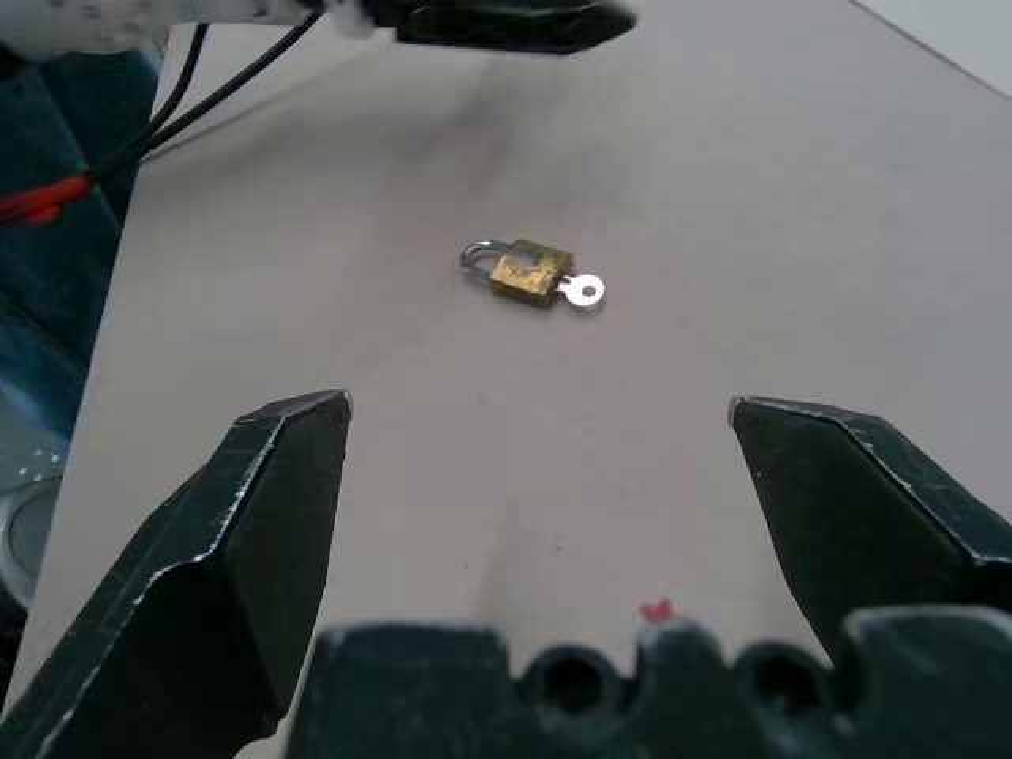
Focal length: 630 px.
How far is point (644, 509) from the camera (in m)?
0.171
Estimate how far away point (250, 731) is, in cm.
6.7
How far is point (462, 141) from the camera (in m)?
0.294
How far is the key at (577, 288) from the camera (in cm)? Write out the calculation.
Real span ≈ 1.6 cm
Edge pixels: (558, 283), (602, 295)
Span in pixels = √((602 - 558)² + (295 - 283)²) = 46 px
Depth = focal length × real span / span in pixels = 630 × 1.6 / 46 = 21.9 cm
